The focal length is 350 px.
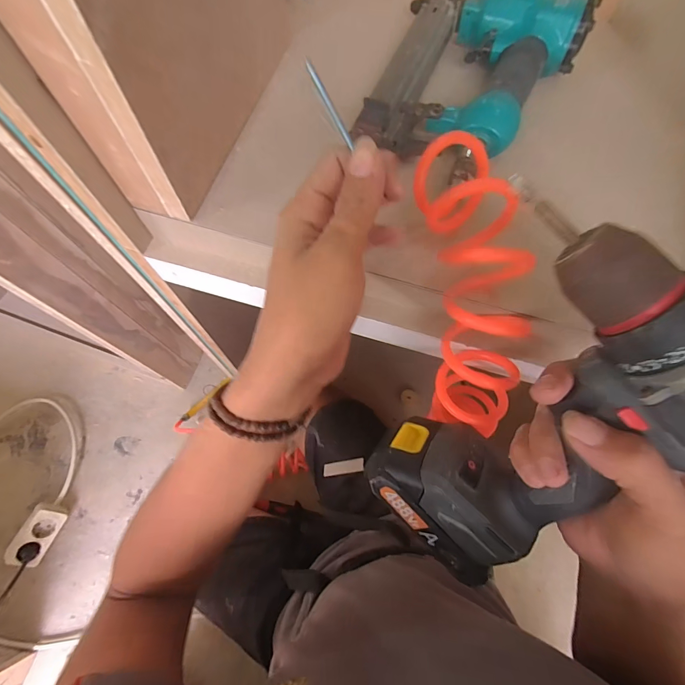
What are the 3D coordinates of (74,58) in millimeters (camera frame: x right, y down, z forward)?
(-130, -138, 175)

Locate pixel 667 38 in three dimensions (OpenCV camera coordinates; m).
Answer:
(0.347, -0.325, 0.365)

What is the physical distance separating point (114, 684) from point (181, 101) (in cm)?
34.6

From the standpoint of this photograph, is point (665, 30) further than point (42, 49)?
Yes

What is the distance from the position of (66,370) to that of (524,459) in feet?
4.10

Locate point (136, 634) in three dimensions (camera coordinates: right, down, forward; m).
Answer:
(-0.144, 0.205, 0.255)

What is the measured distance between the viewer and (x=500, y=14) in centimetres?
33.1

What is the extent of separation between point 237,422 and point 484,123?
29.6cm

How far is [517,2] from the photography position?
1.061 ft

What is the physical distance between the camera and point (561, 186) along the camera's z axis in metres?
0.43

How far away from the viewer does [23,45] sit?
0.18m

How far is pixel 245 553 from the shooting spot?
59.7 cm

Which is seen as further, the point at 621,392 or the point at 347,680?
the point at 347,680

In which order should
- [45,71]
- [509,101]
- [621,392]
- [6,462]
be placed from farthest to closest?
1. [6,462]
2. [509,101]
3. [45,71]
4. [621,392]

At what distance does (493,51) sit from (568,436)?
36.0 centimetres

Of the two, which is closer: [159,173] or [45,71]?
[45,71]

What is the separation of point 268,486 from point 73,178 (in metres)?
0.71

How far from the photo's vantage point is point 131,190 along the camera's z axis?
26.5cm

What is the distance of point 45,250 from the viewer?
44.7 centimetres

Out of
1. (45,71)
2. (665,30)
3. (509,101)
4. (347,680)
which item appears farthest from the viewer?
(665,30)

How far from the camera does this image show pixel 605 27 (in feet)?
1.37

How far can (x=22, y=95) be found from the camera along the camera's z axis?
0.19m

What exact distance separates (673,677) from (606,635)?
3.6 cm
